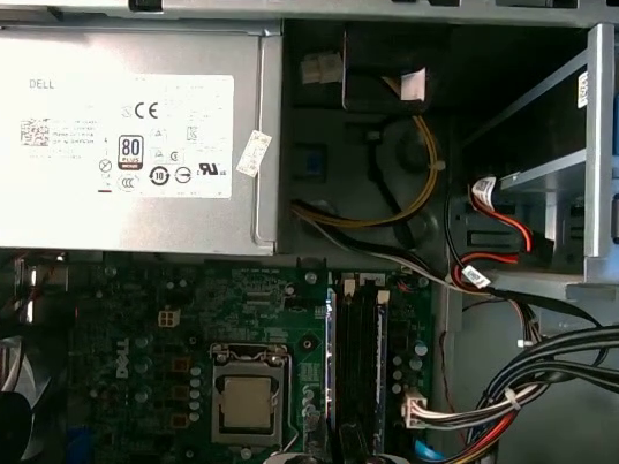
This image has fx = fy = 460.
farthest of the CPU socket at (246,404) and the point at (535,258):
the CPU socket at (246,404)
the point at (578,309) vs the point at (601,166) nearer:
the point at (601,166)
dist the point at (297,128) to the CPU socket at (246,404):
18.5 cm
the point at (601,166) to the point at (578,309) dist:
10.7 cm
more remote of the point at (297,128) and the point at (612,322):
the point at (297,128)
